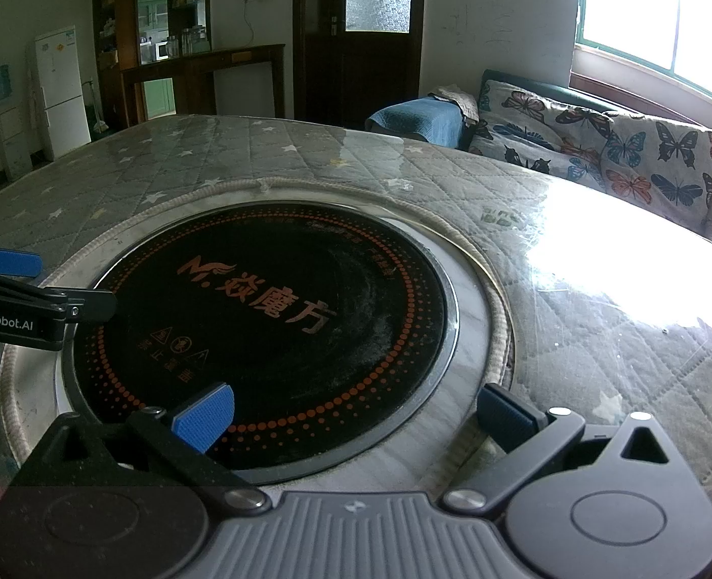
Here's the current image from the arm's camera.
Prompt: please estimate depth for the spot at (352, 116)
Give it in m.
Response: 2.342 meters

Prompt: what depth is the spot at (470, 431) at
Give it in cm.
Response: 14.5 centimeters

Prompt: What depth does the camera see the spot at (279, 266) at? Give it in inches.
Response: 9.5 inches

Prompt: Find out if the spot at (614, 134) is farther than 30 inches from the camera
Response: yes

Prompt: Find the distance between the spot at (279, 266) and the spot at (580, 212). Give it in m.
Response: 0.296 meters

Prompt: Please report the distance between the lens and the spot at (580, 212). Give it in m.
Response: 0.326 meters

